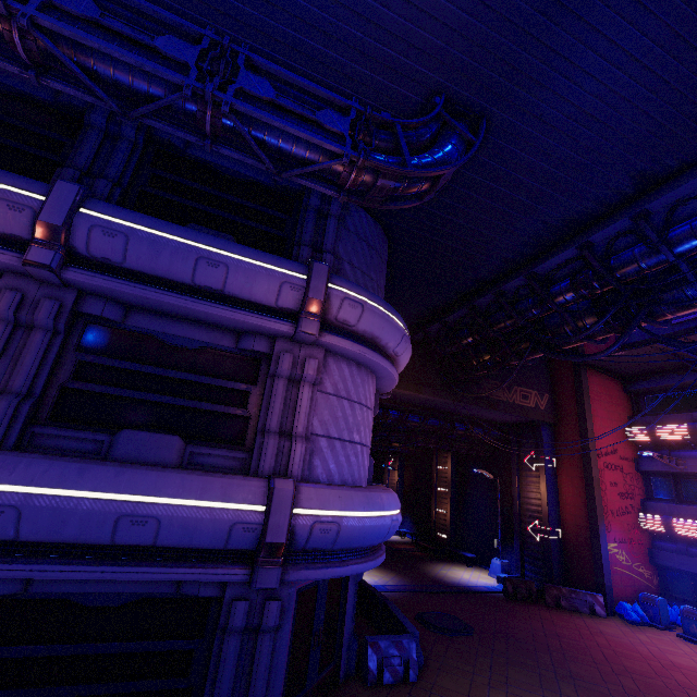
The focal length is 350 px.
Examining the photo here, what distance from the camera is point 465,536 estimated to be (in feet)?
85.7

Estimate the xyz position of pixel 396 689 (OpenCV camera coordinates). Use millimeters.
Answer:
(1221, 8603, 8781)

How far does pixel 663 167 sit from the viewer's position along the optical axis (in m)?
8.34

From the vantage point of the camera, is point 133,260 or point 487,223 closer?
point 133,260

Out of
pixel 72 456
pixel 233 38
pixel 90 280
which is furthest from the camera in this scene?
pixel 233 38

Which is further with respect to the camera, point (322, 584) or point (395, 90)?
point (322, 584)

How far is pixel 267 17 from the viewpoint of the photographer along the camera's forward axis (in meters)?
6.45

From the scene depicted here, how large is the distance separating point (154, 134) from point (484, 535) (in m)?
28.3

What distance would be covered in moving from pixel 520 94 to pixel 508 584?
67.7 feet

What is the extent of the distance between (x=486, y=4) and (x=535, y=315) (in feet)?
32.5

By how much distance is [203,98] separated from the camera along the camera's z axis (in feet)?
17.9

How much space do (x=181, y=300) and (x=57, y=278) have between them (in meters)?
2.05

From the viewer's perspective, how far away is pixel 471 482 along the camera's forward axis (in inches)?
1057

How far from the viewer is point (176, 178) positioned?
8.49 meters

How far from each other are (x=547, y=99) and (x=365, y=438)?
8610mm

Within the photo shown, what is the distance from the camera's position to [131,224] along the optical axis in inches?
262

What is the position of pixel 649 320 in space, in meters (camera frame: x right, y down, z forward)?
(9.25, -0.85, 10.70)

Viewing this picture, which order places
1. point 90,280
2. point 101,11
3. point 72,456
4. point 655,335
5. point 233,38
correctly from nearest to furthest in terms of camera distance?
point 101,11 → point 72,456 → point 90,280 → point 233,38 → point 655,335

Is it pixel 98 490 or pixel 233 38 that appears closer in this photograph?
pixel 98 490

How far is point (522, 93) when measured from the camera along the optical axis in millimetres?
7156

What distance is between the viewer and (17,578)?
5512 millimetres

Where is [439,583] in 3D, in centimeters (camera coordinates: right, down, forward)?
(487, 1256, 1866)

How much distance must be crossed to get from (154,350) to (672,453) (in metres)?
25.6
